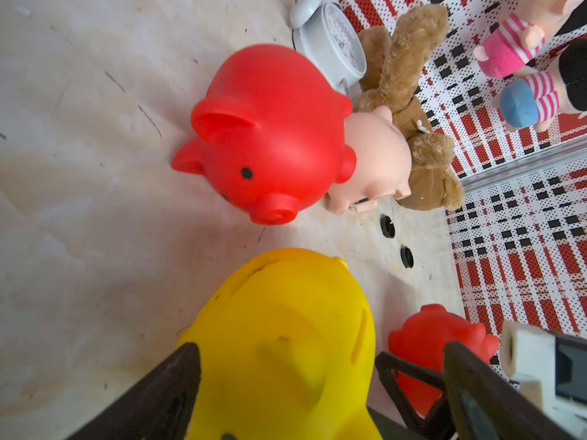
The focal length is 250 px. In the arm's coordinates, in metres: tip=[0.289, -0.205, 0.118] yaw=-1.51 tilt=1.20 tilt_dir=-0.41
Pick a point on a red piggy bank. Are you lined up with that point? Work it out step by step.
Red piggy bank: pixel (269, 152)
Going straight down, the gripper lands at: (189, 358)
Gap right in the picture ~ -0.015 m (measured parallel to the ground, though from here the point appears right of the landing spot)
Gap up in the picture ~ 0.097 m
Picture right, in the arm's axes = (cos(yaw), sin(yaw)) = (cos(-1.51), sin(-1.51)) = (0.061, -0.998)
Picture up, in the arm's axes = (-sin(yaw), cos(yaw)) = (0.998, 0.061)
Move = gap right * picture right + gap up * picture up = -0.015 * (0.061, -0.998) + 0.097 * (0.998, 0.061) = (0.096, 0.021) m
New position = tip + move = (0.289, -0.205) + (0.096, 0.021) = (0.385, -0.184) m
Length of the move = sqrt(0.096**2 + 0.021**2) = 0.098 m
Lined up (within 0.02 m)? 0.098 >= 0.02, so no
